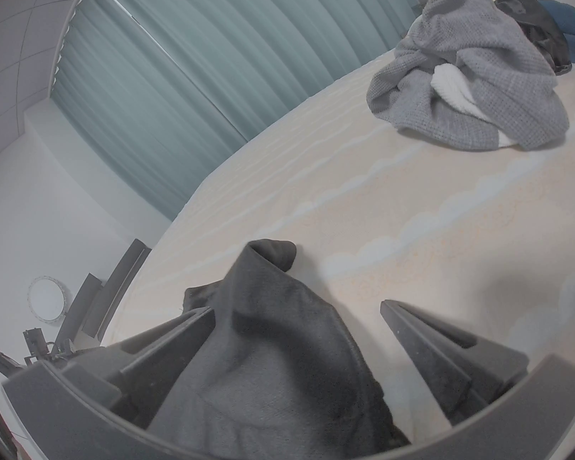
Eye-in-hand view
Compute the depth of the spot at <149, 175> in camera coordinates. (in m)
It's roughly 1.701m from the lens.
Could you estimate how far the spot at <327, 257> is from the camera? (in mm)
129mm from the camera.
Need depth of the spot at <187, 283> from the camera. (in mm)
Approximately 262mm.
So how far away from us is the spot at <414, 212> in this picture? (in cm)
Looks like 10.2cm.
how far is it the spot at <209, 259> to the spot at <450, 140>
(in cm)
approx 31.1cm
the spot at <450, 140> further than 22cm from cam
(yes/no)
No
